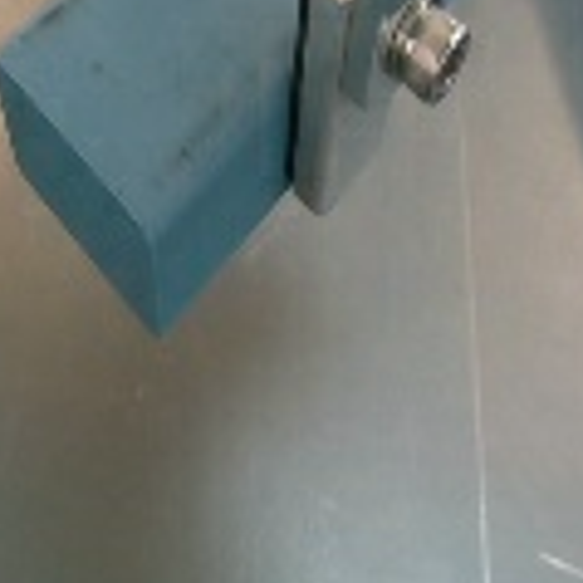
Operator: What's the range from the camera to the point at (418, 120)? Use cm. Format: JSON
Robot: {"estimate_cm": 30.0}
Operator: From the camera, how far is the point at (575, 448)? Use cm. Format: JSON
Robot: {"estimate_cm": 25.6}
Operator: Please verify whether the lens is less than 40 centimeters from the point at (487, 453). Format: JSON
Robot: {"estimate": true}
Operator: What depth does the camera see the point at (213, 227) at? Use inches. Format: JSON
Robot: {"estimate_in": 5.1}
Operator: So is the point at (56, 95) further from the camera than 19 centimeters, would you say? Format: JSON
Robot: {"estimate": false}
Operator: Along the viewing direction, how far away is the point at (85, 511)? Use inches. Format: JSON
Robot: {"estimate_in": 8.6}
